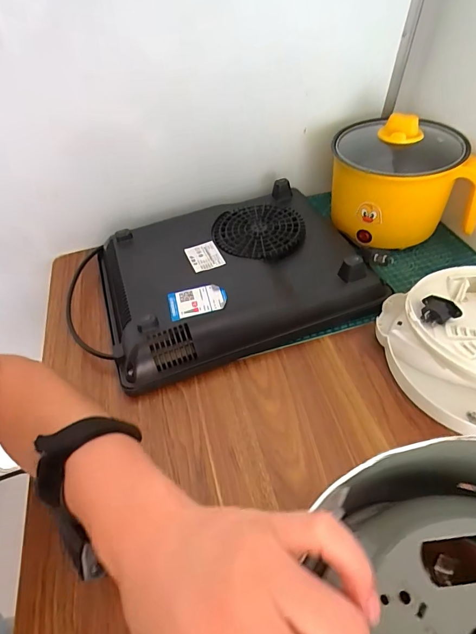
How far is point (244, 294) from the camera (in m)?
0.49
